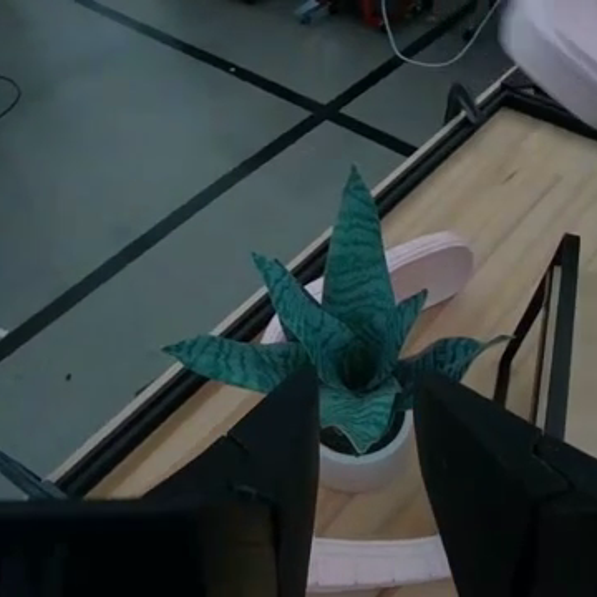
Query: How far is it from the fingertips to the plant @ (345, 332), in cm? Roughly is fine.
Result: 25 centimetres
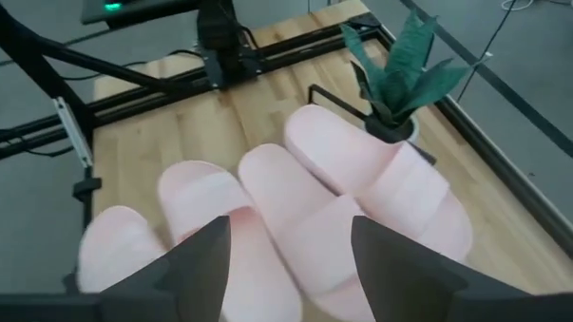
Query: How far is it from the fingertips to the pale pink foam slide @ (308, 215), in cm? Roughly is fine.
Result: 22 centimetres
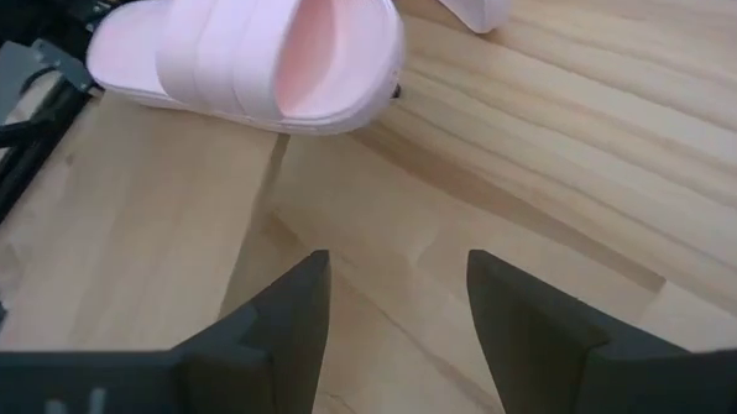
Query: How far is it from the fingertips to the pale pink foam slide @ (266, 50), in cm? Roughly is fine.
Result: 14 centimetres
